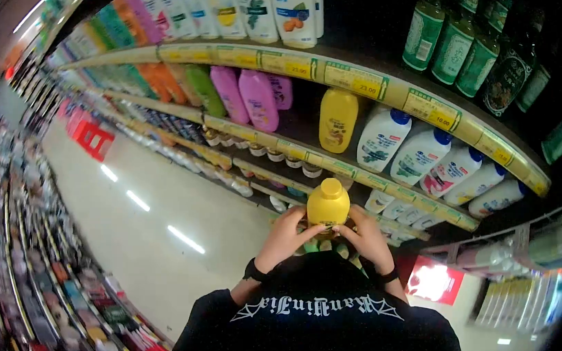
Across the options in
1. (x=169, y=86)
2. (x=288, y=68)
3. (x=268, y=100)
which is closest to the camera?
(x=288, y=68)

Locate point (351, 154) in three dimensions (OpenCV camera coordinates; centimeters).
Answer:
(16.5, -4.8, 47.2)

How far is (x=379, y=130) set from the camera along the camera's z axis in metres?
0.34

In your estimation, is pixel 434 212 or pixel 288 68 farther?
pixel 434 212

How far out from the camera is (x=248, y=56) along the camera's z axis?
29.5 cm

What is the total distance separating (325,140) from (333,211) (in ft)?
0.64

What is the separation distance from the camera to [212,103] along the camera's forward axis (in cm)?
53.5

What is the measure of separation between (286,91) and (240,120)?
0.15 metres

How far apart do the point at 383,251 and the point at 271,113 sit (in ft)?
1.26

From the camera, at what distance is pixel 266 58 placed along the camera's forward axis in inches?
11.39

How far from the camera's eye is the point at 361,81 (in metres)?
0.25

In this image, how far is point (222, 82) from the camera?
43.2cm

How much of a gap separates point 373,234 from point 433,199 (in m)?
0.23

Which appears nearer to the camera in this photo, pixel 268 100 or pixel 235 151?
pixel 268 100

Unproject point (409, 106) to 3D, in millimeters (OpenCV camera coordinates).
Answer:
(179, -94, 242)

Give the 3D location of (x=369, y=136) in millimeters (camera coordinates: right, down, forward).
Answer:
(172, -74, 380)

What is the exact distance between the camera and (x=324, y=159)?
1.671 ft

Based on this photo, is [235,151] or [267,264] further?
[235,151]

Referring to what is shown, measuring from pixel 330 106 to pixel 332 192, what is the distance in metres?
0.17

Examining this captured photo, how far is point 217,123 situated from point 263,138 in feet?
0.52

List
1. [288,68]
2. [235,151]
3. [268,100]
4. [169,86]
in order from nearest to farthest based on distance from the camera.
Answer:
[288,68] < [268,100] < [169,86] < [235,151]

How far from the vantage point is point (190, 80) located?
19.41 inches

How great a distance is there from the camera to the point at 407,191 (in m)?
0.44
